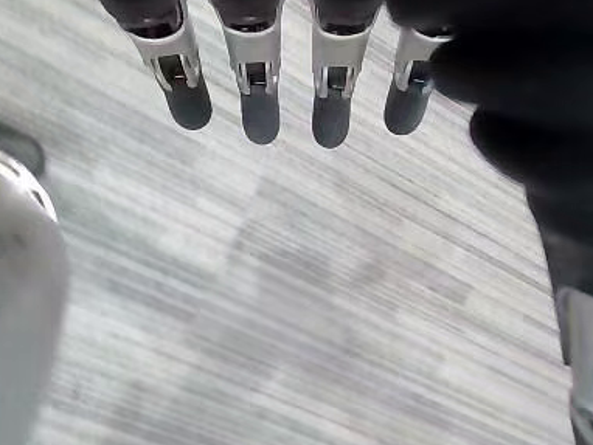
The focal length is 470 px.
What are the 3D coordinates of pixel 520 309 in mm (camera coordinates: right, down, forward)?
(329, 128, 672)

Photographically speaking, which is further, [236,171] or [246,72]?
[236,171]

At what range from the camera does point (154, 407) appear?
56.6cm

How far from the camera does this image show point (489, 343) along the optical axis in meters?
0.663

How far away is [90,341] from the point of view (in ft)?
1.795

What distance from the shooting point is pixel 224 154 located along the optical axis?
1.866 feet

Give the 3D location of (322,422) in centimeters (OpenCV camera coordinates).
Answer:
(3.4, 26.8, 61.3)

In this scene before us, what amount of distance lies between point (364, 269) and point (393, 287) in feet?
0.165

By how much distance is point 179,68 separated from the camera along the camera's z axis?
15.0 centimetres

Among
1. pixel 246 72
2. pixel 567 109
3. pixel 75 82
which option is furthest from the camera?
pixel 75 82

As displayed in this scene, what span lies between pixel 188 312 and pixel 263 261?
10.9cm

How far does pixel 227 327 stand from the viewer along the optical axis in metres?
0.582

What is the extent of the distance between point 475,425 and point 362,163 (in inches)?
16.41

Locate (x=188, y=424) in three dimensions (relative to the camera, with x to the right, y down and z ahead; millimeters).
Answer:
(-134, 251, 575)

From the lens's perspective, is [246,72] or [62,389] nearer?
[246,72]

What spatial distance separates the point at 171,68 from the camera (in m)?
0.149

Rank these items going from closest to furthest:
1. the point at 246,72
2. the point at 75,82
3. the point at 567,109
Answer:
the point at 567,109 → the point at 246,72 → the point at 75,82

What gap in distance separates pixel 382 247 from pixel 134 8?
547 millimetres

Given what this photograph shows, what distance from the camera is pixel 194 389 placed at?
0.575 metres

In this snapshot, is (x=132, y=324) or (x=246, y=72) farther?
(x=132, y=324)

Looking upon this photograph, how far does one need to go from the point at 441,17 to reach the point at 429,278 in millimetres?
608

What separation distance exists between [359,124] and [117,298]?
364 mm

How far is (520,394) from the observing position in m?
0.679
